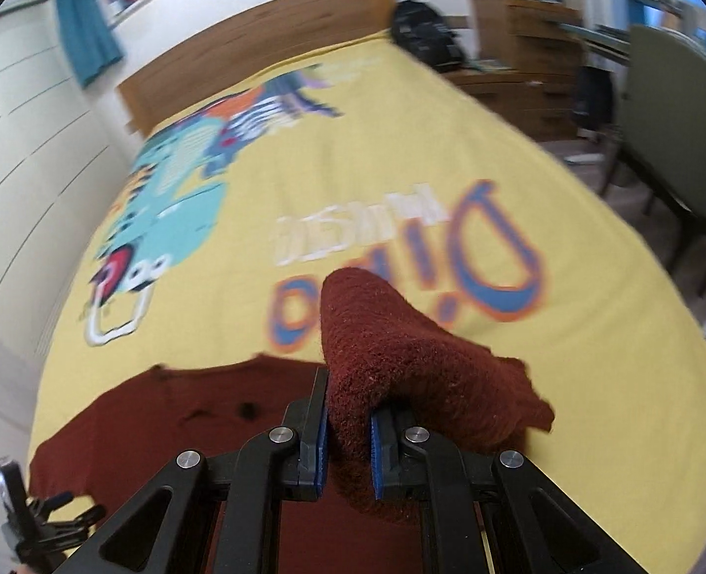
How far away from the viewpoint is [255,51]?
1.087m

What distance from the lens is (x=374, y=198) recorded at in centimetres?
48.2

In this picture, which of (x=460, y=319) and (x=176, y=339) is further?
(x=176, y=339)

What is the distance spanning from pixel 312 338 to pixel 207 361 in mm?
151

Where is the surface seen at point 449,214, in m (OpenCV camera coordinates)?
(0.139, -0.105, 0.418)

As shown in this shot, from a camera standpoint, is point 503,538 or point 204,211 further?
point 204,211

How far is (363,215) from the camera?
46.0cm

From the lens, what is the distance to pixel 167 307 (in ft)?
1.475

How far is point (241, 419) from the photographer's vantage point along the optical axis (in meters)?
0.294

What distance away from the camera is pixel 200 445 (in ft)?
0.938

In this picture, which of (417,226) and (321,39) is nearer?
(417,226)

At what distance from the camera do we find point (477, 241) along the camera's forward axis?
0.373 metres

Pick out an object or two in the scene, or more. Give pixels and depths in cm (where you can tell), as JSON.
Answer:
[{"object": "grey chair", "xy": [674, 121]}, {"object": "bedspread", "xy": [456, 165], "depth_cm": 49.4}]

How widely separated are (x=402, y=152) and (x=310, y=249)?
0.961 ft

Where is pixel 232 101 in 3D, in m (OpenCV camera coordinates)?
(-0.517, -0.806, 1.069)

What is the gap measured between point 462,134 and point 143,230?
82.4 cm

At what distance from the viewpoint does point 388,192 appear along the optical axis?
0.485m

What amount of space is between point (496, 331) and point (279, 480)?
0.284 metres
